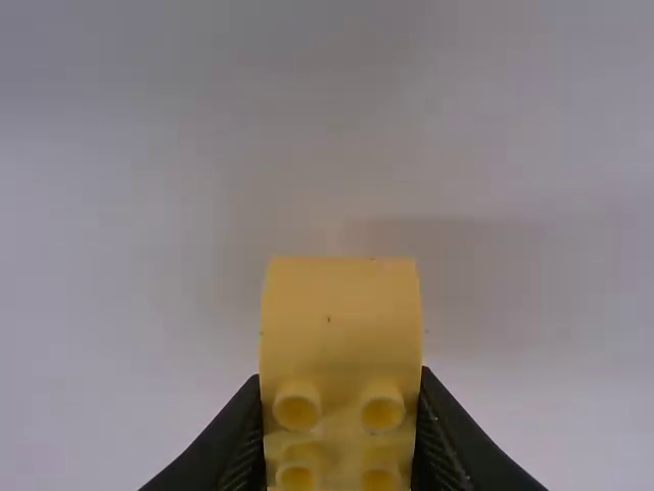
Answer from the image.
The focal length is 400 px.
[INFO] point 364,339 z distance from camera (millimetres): 77
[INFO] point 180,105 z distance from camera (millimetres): 93
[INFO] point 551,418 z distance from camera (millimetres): 142
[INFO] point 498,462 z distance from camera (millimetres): 56
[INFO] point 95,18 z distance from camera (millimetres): 85
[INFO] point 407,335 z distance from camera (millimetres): 78
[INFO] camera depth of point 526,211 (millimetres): 107
